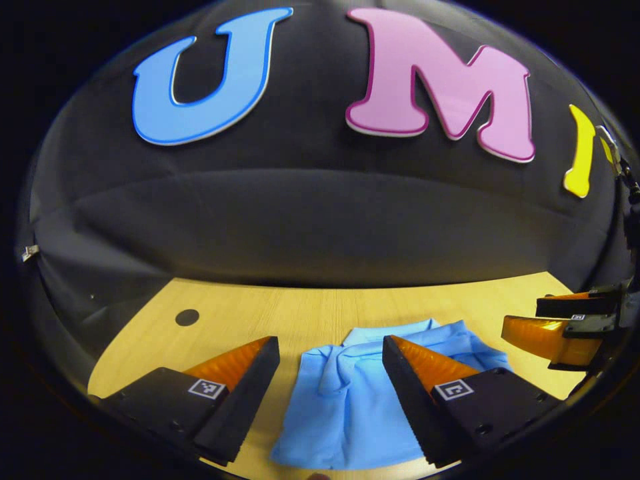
what depth is the shirt near 347,401 at
[metres] Answer: 0.184
Let me know the depth of the table near 280,313. [metres] Answer: 0.353
Quick one: depth of the spot at 337,149 in metres? Answer: 0.232
What is the Euclidean distance between the table near 280,313 and the shirt near 347,401 in metres? Answer: 0.209
